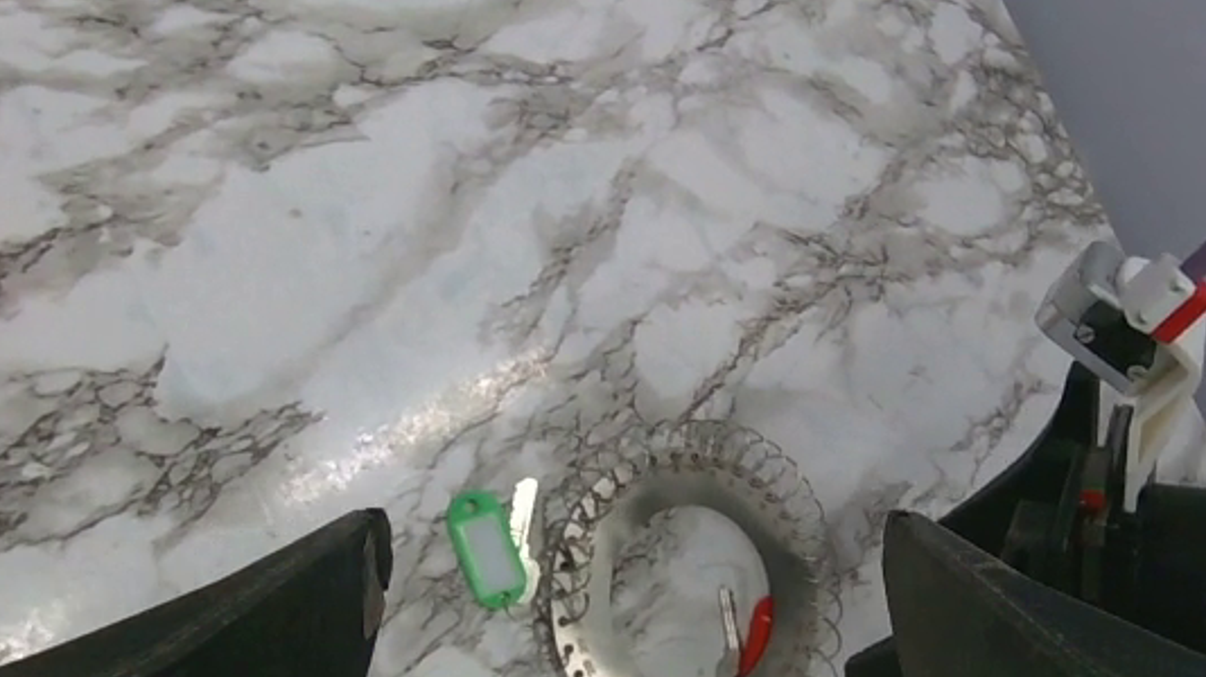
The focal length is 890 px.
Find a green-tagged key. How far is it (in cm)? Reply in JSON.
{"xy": [491, 560], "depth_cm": 35.8}
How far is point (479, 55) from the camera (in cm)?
40.4
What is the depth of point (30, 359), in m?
0.295
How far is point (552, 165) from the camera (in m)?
0.412
